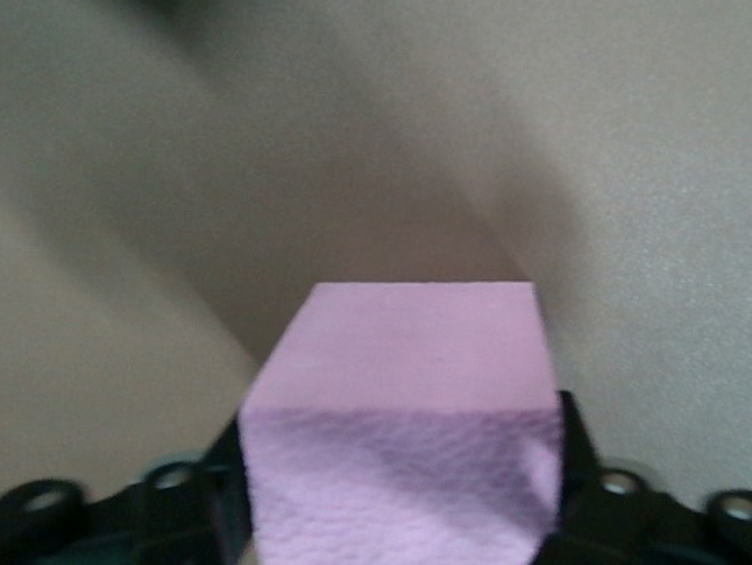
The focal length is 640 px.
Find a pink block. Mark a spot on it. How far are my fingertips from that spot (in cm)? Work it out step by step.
Where the fingertips would meet: pixel (413, 438), depth: about 16.4 cm
Pink block: pixel (403, 419), depth: about 11.7 cm
Ahead = object depth - fingertip depth = 11.7 - 16.4 = -4.7 cm
Right of the fingertips: about 0.1 cm
Down from the fingertips: about -2.1 cm
Distance = sqrt(ahead^2 + right^2 + down^2) = sqrt((-4.7)^2 + 0.1^2 + (-2.1)^2) = 5.1 cm
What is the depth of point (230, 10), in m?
0.160
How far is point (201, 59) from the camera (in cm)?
16.3
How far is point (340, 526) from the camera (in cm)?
12.3
